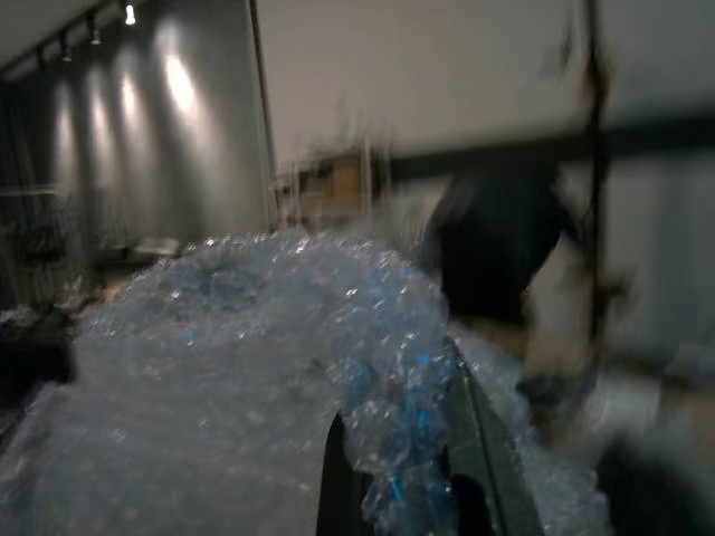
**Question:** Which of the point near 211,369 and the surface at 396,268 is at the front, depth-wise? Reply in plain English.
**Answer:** Between the surface at 396,268 and the point near 211,369, the nearer to the camera turns out to be the surface at 396,268.

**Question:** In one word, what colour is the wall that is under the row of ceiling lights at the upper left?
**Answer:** Grey

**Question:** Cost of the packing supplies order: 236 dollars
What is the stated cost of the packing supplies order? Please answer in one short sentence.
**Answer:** The packing supplies order costs 236 dollars.

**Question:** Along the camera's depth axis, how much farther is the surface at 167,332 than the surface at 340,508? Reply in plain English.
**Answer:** The range offset of the surface at 167,332 beyond the surface at 340,508 is 5.9 cm.

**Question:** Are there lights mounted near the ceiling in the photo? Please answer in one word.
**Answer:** Yes

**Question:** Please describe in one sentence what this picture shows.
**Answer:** The picture shows a large mass of clear, crinkled plastic packing material close to a dark gripper in a dim, blurred, cluttered room, with a row of lights shining on a grey wall and a dark figure-like shape in the background.

